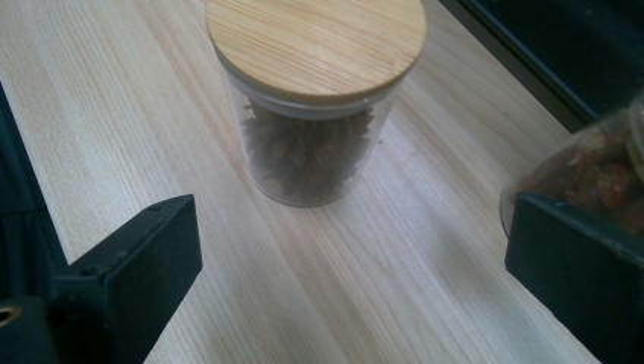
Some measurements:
Input: which one closer to camera, the spot at pixel (96, 219) or the spot at pixel (63, 319)?
Output: spot at pixel (63, 319)
Input: Is the spot at pixel (307, 143) more than 6 centimetres from where the picture was taken? Answer yes or no.
Output: yes
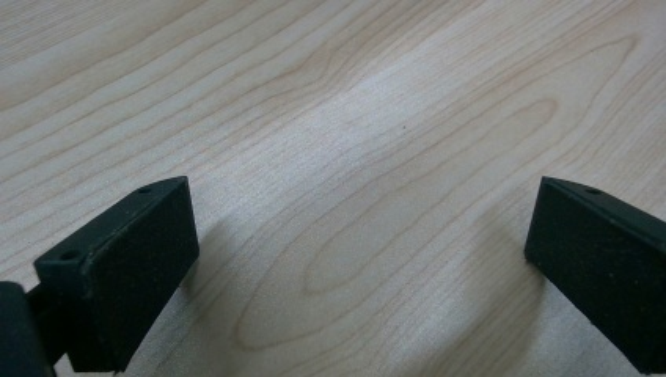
Input: which one closer to camera, the spot at pixel (198, 124) or the spot at pixel (137, 277)?
Output: spot at pixel (137, 277)
Input: Is the spot at pixel (591, 285) more than 10 centimetres from where the picture was taken? Answer yes or no.
Output: no
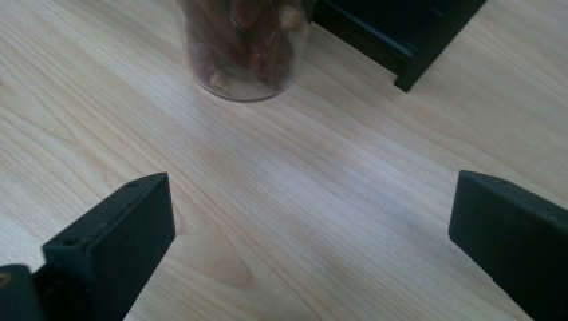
Input: which one closer to camera, the spot at pixel (527, 24) or the spot at pixel (311, 203)?
Output: spot at pixel (311, 203)
Input: Is the spot at pixel (312, 298) more than 7 centimetres from where the picture was taken? Answer yes or no.
Output: yes
